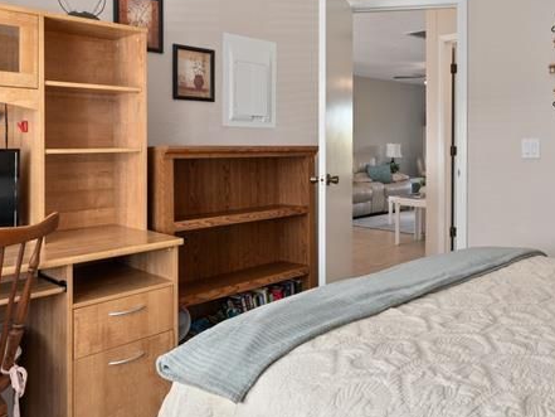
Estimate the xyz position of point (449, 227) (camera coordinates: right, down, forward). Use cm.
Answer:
(156, 17, 478)

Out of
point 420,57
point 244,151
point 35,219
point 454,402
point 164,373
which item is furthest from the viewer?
point 420,57

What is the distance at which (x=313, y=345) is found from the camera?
129 cm

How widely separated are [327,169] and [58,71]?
4.16 ft

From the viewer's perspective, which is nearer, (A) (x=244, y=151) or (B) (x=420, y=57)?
(A) (x=244, y=151)

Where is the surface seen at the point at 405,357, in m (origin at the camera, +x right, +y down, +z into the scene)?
(0.29, 0.32, 1.21)

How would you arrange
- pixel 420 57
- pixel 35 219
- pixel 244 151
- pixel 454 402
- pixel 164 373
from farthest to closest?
pixel 420 57
pixel 244 151
pixel 35 219
pixel 164 373
pixel 454 402

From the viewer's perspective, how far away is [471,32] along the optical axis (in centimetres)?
327

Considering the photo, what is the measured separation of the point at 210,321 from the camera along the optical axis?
3.06 meters

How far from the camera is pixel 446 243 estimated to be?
15.7 ft

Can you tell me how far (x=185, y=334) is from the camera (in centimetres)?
282

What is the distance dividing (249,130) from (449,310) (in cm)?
204

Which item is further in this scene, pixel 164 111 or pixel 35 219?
pixel 164 111

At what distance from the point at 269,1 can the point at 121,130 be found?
1271 millimetres

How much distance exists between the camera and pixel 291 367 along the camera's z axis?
1.22 meters

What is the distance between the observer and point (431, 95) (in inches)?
191

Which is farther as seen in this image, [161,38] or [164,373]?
[161,38]

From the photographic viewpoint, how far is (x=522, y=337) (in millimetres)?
1283

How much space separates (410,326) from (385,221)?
6422 mm

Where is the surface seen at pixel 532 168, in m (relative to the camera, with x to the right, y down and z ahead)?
(1.54, -0.24, 3.08)

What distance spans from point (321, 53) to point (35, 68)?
4.00ft

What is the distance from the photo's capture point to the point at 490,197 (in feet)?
10.9

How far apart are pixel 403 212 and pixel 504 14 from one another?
5.35 meters
